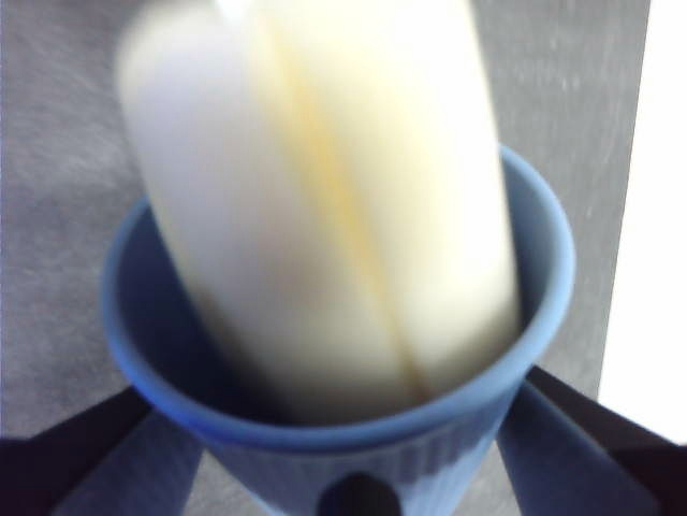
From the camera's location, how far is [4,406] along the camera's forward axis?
0.16 m

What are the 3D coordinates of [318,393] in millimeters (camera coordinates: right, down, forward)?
(-6, 26, 92)

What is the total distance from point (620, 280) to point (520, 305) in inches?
25.88

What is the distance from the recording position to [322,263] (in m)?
0.09

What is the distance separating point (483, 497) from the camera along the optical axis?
48.6cm

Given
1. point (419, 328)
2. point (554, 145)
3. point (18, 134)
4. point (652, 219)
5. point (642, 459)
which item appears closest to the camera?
point (642, 459)

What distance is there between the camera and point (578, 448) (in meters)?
0.09

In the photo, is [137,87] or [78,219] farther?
[78,219]

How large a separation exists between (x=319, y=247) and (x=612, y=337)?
72.3 centimetres

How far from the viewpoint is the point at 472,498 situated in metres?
0.46

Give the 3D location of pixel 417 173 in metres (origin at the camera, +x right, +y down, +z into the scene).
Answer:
(0.012, -0.016, 0.091)

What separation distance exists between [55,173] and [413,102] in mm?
128

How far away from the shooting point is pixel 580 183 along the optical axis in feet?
1.68

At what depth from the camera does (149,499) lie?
0.300ft

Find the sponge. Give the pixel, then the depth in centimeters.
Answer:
[334, 205], 8.9 centimeters

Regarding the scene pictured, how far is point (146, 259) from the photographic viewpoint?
0.09m

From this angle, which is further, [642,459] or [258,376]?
[258,376]
